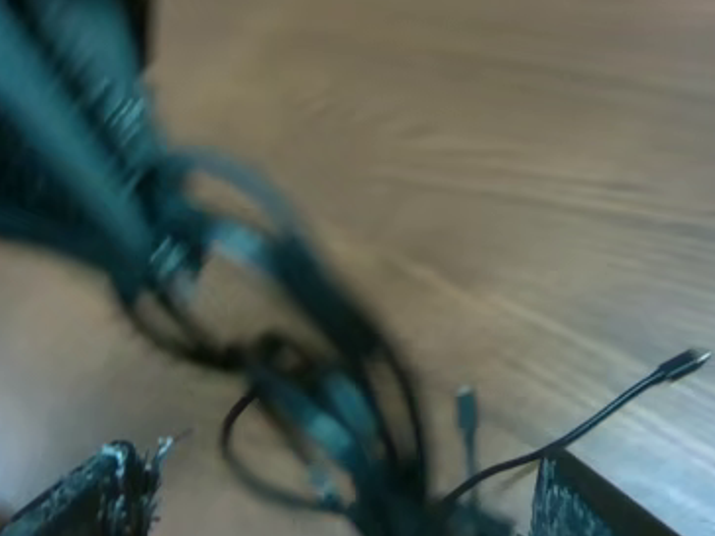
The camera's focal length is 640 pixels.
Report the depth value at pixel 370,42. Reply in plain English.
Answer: Relative to the camera, pixel 370,42 sits at a depth of 0.657 meters.
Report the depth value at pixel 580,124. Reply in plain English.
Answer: Relative to the camera, pixel 580,124 sits at a depth of 0.509 meters.
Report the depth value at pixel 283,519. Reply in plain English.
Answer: Relative to the camera, pixel 283,519 sits at a depth of 0.455 meters.
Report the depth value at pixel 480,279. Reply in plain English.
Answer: Relative to the camera, pixel 480,279 sits at a depth of 0.482 meters.
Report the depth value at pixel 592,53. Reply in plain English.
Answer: Relative to the camera, pixel 592,53 sits at a depth of 0.537 meters.
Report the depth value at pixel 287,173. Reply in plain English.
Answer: Relative to the camera, pixel 287,173 sits at a depth of 0.613 meters.
